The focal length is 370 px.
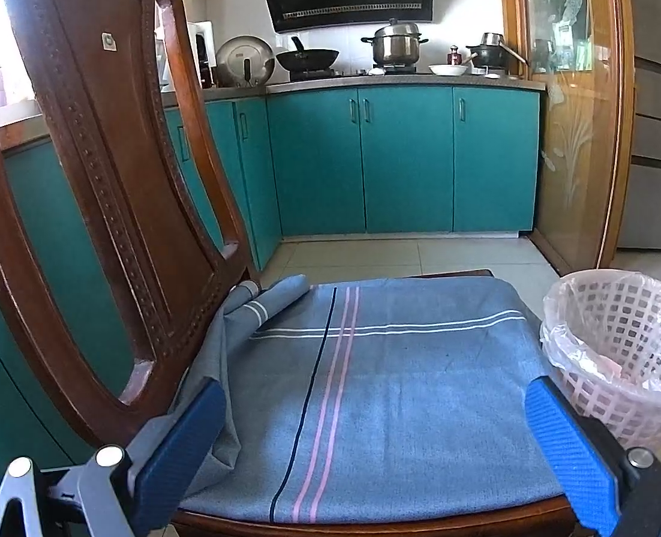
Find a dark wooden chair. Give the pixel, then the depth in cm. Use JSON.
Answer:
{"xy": [88, 143], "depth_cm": 26.8}

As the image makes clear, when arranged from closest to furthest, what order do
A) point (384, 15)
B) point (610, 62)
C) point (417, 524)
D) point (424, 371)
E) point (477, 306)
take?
point (417, 524), point (424, 371), point (477, 306), point (610, 62), point (384, 15)

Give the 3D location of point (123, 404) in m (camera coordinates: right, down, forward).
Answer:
(-0.176, 0.109, 0.257)

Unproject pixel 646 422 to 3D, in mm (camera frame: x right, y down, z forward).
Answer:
(319, 160, 248)

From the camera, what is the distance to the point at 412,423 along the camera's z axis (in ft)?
1.085

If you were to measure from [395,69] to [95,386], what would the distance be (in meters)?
1.789

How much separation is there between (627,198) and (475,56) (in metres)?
1.104

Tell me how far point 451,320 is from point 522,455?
228 mm

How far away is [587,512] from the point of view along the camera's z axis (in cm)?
5.5

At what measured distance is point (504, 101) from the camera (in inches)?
55.34

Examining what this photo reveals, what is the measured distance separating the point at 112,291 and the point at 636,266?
1946 mm

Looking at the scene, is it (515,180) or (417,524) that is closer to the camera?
(417,524)

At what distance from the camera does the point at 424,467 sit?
0.920 ft

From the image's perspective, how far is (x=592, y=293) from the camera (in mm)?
436

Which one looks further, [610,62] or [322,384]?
[610,62]

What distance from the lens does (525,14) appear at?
1.405 metres

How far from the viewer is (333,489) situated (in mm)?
272

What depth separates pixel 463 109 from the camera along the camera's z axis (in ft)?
4.790

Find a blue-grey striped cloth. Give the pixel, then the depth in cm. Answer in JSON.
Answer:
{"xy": [364, 389], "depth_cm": 38.7}
